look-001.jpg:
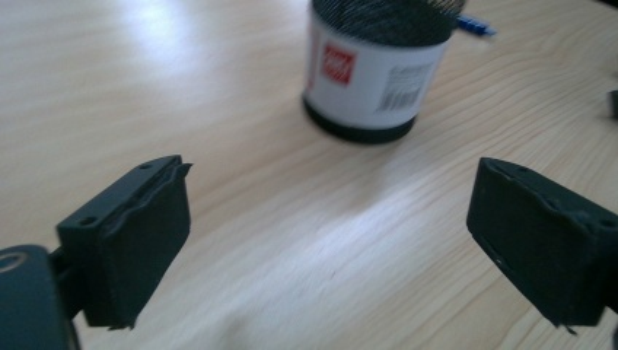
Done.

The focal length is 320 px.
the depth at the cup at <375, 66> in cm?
About 16.8cm
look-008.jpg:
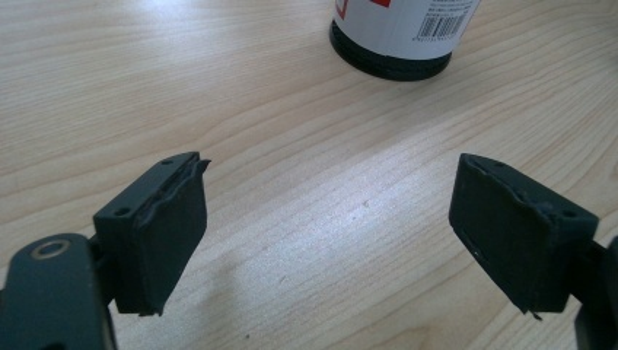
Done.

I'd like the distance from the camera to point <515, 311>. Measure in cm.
About 12.6cm
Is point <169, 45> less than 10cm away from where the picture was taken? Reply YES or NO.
NO
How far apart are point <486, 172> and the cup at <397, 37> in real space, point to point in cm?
About 11.8cm
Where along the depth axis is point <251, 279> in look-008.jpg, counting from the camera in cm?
About 12.4cm
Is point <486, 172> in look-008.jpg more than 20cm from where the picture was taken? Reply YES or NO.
NO
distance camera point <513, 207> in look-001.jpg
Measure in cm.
About 7.7cm
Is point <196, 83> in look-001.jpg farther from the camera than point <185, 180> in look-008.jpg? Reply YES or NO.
YES
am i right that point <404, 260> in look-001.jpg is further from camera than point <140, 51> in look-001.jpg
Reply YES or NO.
NO
